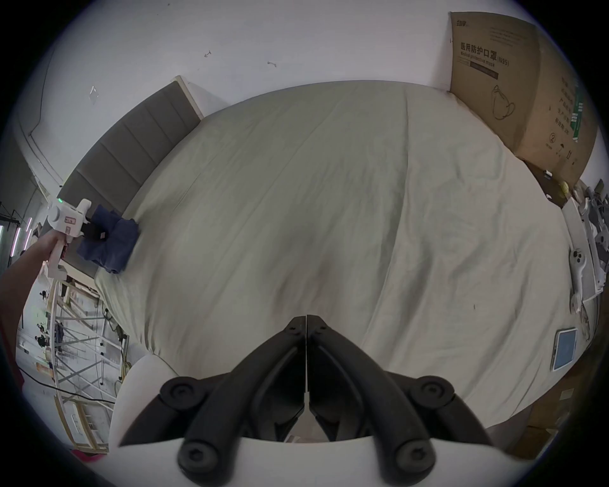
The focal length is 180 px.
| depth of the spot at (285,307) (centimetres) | 20.6 |
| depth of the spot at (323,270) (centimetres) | 21.9 |
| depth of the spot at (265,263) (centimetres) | 24.1 |
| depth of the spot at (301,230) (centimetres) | 25.3 |
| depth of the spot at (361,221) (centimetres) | 23.8 |
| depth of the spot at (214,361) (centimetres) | 18.9 |
